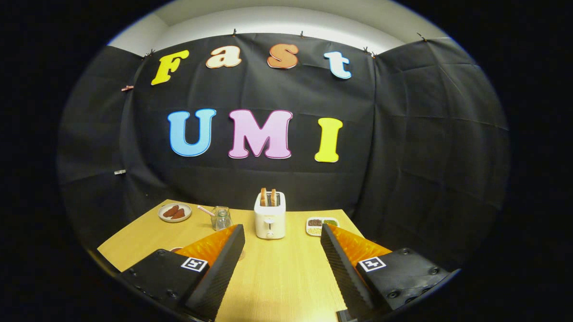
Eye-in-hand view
- In the actual world, the spot at pixel <387, 172> is how far from the small square black-and-white marker tag @ <194, 264>?
(A) 228 centimetres
(B) 105 centimetres
- (B) 105 centimetres
- Which one is closer to the lens, the spot at pixel <269, 183> or the small square black-and-white marker tag @ <194, 264>, in this image?
(A) the small square black-and-white marker tag @ <194, 264>
(B) the spot at pixel <269, 183>
- (A) the small square black-and-white marker tag @ <194, 264>
- Let me know the depth of the spot at pixel <200, 161>.
(A) 153 centimetres
(B) 283 centimetres
(C) 83 centimetres
- (C) 83 centimetres
